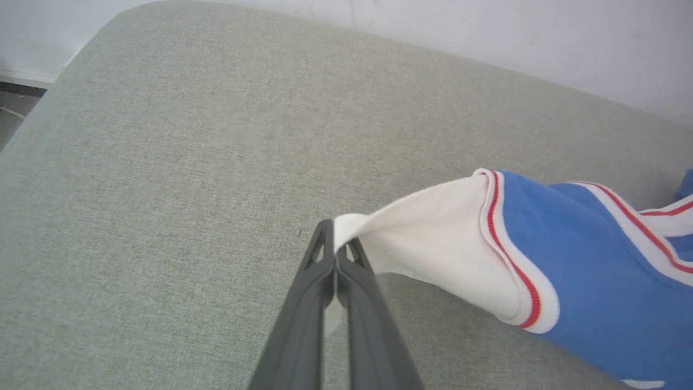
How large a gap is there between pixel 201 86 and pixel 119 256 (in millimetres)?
149

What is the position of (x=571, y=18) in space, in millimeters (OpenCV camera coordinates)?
(307, -230, 339)

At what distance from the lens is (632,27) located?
33.0cm

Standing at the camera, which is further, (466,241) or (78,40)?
(78,40)

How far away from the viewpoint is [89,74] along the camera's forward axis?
23.6 cm

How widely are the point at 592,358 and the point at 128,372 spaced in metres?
0.252

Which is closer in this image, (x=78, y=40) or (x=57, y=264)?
(x=57, y=264)

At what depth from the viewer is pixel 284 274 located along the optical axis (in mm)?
165

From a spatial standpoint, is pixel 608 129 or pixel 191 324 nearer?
pixel 191 324

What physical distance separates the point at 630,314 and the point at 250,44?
1.166 feet

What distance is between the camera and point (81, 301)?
151 mm

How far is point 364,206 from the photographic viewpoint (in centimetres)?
19.1

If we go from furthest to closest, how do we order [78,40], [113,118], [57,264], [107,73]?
[78,40] > [107,73] > [113,118] > [57,264]

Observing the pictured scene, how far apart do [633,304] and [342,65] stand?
10.93 inches

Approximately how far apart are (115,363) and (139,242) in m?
0.068

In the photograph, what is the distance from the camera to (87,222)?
0.171 m

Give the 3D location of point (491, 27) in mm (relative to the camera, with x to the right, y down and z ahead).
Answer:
(212, -231, 372)

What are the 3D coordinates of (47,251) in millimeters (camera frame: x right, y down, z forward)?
(-191, 40, 162)

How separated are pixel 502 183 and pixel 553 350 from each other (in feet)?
0.385

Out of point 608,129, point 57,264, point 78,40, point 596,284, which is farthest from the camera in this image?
point 78,40

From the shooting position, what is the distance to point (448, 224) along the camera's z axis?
138 mm

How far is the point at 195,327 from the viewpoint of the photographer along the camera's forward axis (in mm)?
149

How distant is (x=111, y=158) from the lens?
19.3 centimetres
